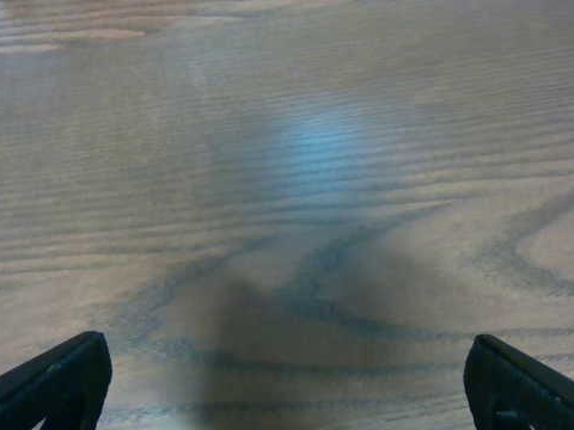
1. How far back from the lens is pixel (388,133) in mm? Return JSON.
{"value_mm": 244}
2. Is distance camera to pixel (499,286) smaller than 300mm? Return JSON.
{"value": true}
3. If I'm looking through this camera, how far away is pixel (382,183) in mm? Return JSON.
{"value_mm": 229}
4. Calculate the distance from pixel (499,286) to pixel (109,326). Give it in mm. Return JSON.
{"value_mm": 204}
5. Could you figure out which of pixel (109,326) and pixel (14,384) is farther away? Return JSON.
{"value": "pixel (109,326)"}
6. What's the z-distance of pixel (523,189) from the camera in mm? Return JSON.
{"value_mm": 225}
